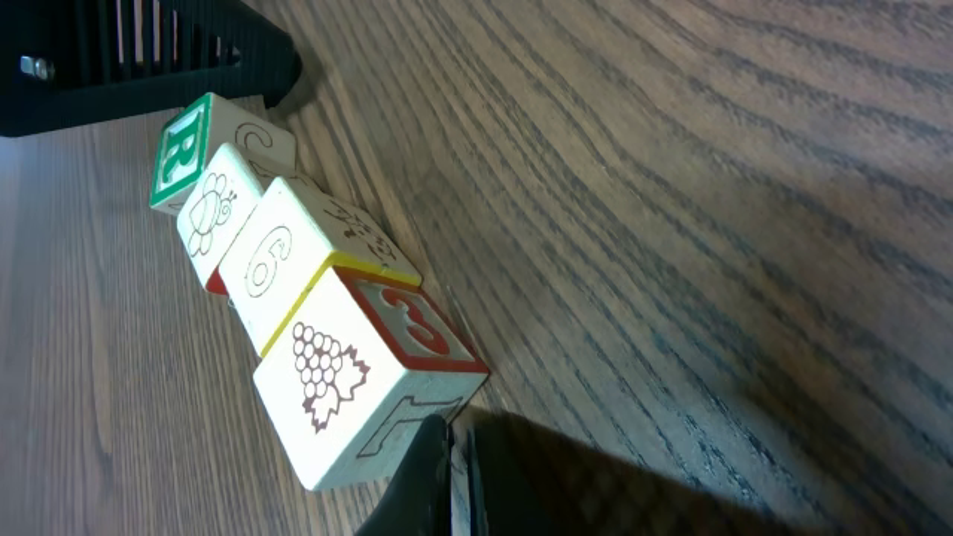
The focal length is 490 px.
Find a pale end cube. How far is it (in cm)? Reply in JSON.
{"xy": [368, 367], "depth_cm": 8.4}
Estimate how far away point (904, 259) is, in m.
0.07
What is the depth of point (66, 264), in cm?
26.5
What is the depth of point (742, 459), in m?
0.08
